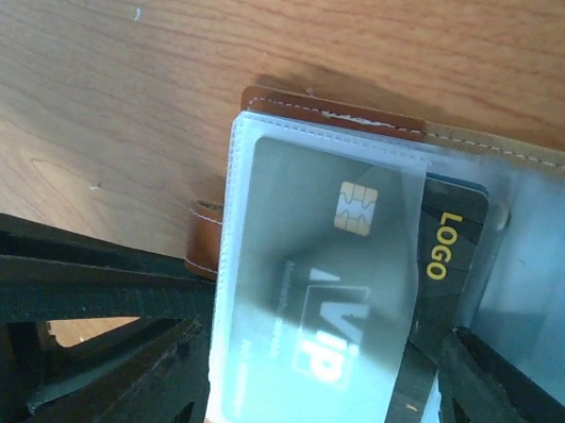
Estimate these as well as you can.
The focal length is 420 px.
In a swap of the dark card near (455, 254) and the frosted plastic sleeves near (238, 298), is the dark card near (455, 254)'s trip across the image toward the left or right? Return JSON.
Answer:
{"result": "left"}
If you faced the camera, which of your ears, left or right, would be nearer to the dark card near (455, 254)? Return JSON.
Answer:
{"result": "left"}
